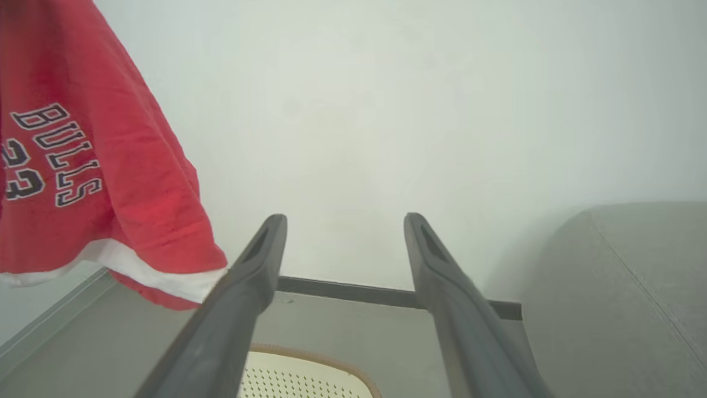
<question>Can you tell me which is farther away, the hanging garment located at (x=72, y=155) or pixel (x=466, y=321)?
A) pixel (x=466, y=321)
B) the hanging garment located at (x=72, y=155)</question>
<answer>B)</answer>
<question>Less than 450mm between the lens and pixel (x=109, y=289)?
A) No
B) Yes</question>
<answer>A)</answer>
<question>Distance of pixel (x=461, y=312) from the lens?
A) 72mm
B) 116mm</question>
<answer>A)</answer>
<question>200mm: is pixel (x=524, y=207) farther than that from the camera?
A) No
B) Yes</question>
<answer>B)</answer>
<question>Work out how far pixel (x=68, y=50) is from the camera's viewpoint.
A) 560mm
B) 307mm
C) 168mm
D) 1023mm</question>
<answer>C)</answer>
